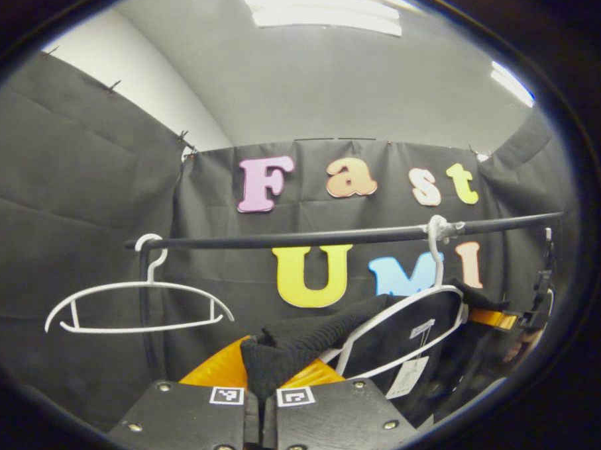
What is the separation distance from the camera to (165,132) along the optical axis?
0.951 m

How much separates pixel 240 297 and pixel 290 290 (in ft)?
0.698

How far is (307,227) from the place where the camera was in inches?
38.35

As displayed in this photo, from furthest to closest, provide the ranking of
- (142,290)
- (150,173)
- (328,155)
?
(328,155)
(150,173)
(142,290)

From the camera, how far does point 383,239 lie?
0.233 m

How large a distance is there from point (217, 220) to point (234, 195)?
0.556ft

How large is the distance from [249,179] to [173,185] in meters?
0.435

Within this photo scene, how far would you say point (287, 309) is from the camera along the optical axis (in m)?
0.797

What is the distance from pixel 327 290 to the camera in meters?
0.819

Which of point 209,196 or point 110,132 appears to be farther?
point 209,196

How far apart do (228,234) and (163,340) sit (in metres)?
0.716

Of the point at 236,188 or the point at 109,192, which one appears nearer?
the point at 109,192

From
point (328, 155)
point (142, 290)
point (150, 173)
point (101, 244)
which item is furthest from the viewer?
point (328, 155)

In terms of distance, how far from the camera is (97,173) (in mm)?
509

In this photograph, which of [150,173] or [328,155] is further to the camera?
[328,155]

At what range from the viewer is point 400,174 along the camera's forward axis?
94.6 centimetres

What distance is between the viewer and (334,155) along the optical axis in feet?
3.514

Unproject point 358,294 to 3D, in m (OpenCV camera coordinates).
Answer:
(0.246, 0.315, 0.806)

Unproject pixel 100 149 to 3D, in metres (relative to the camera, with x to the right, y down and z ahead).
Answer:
(-0.792, -0.372, 0.515)

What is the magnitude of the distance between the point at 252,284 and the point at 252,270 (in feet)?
0.223

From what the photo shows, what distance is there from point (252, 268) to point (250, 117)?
2010 millimetres

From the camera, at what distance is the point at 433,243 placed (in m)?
0.224

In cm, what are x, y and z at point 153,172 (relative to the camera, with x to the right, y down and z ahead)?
(-72.2, -31.1, 84.1)
